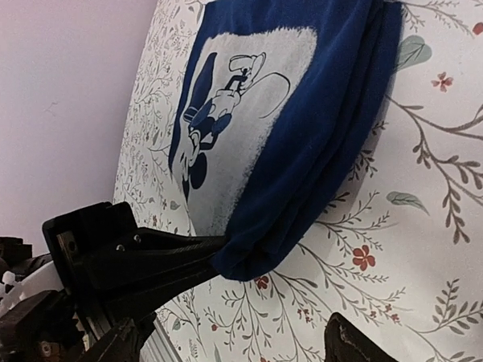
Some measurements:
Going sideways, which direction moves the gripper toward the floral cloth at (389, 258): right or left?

Right.

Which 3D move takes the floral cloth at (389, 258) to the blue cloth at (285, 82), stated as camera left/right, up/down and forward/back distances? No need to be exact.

2 inches left, 4 inches up and 2 inches forward.

